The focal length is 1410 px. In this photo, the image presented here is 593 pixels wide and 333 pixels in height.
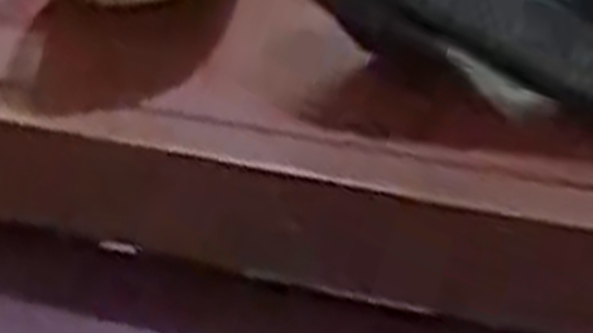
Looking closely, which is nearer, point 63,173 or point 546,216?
point 546,216

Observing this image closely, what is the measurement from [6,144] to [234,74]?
0.139m

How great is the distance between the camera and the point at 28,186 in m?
0.713

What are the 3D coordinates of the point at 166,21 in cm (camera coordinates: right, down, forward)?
(-7.3, -8.2, 78.8)

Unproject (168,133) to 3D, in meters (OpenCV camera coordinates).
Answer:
(-0.063, -0.016, 0.687)

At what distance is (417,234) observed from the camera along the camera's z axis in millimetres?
660

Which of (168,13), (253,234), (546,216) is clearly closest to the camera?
(546,216)

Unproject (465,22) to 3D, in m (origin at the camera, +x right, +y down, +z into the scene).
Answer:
(0.088, -0.075, 0.739)

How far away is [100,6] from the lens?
794 millimetres

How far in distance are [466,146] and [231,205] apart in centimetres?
12.1

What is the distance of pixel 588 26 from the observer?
0.738 metres

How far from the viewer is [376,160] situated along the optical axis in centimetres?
67.6

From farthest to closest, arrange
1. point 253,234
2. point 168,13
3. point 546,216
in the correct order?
point 168,13, point 253,234, point 546,216

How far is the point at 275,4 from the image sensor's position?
0.759m

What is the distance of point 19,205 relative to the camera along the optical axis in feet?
2.349

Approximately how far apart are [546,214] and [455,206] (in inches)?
1.56

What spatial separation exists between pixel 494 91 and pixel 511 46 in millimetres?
25

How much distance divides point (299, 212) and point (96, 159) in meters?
0.104

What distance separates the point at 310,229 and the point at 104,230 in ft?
0.367

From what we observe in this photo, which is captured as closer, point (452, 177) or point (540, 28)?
point (452, 177)

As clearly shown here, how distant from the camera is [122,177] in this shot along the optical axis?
0.694m

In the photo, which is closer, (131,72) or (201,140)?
(201,140)

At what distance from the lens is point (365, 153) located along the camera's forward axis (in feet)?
2.244
